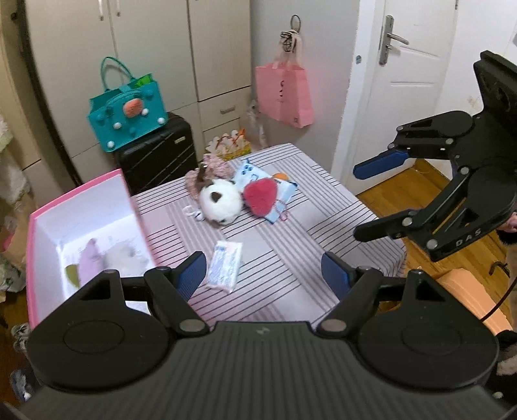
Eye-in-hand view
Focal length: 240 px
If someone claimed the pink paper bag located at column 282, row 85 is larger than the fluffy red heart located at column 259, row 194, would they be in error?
no

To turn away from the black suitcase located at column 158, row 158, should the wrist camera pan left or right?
right

